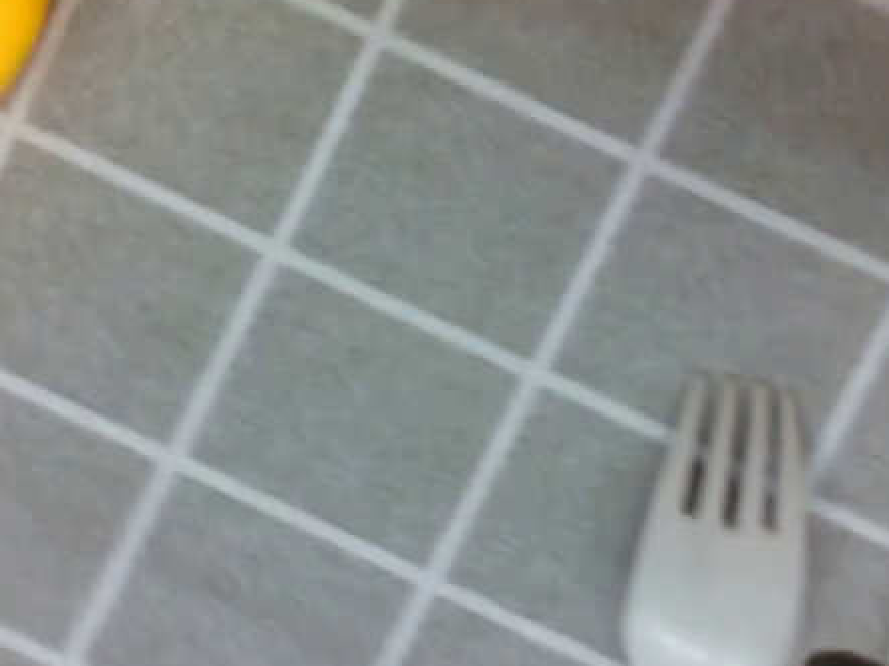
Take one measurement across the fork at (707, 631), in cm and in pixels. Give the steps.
Physical size ≈ 2.9 cm
Endpoints: (623, 618), (794, 645)
Size in the image = sqrt((794 - 623)^2 + (645 - 618)^2) = 173 px
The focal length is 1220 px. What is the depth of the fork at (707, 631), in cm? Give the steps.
Distance from the camera = focal length * physical size / size in the image = 1220 * 2.9 / 173 = 20.5 cm
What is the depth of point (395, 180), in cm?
20.2
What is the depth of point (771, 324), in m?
0.20
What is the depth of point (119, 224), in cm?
20.3
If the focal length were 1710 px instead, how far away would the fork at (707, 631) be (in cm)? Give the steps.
Distance from the camera = focal length * physical size / size in the image = 1710 * 2.9 / 173 = 28.7 cm
